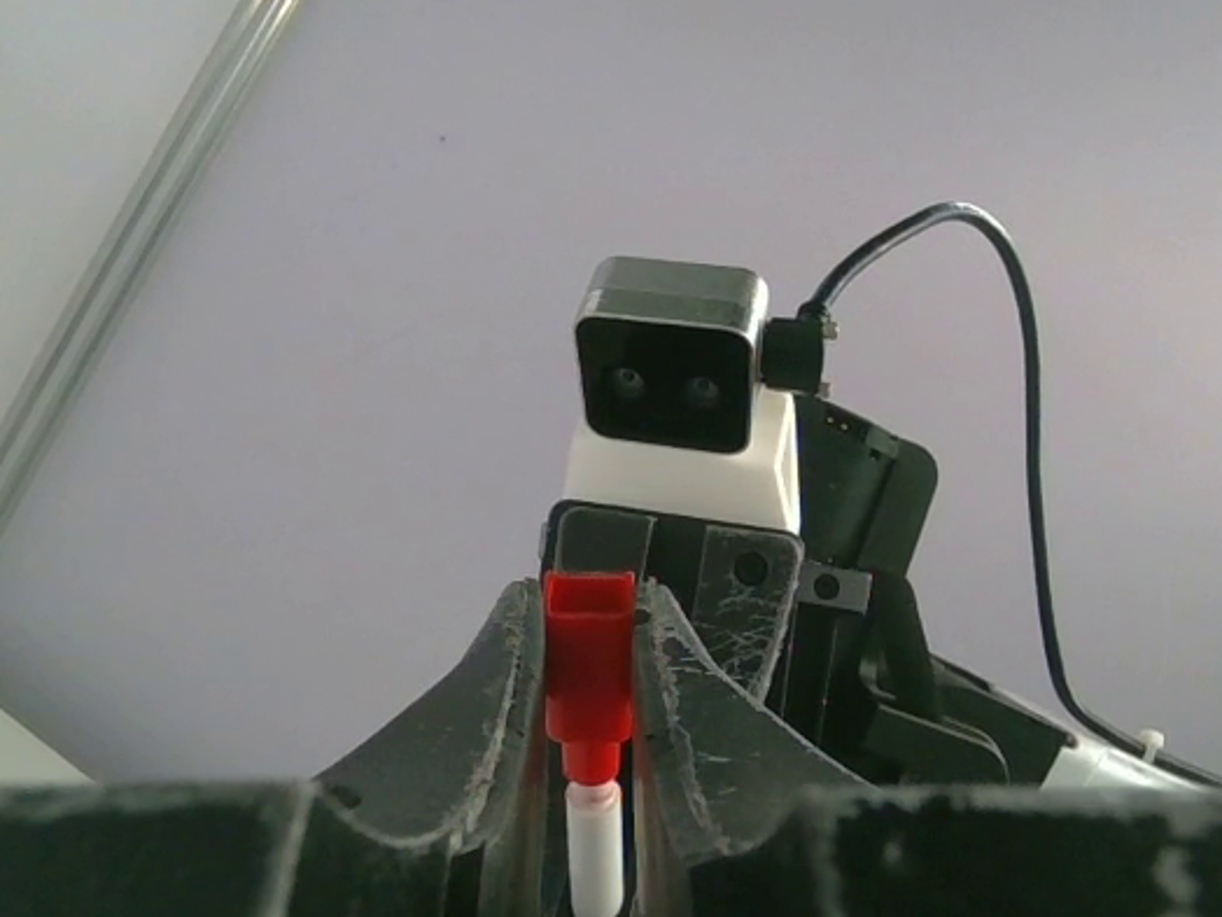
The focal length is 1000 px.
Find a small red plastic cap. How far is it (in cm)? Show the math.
Position in the image: (586, 598)
Endpoints: (590, 575), (590, 785)
Size in the image = 785 - 575 = 210 px
Actual size: about 2.9 cm
Depth = focal length * actual size / size in the image = 1000 * 2.9 / 210 = 13.8 cm
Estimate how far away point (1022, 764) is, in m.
0.311
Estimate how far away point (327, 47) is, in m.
0.817
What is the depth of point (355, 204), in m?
0.802
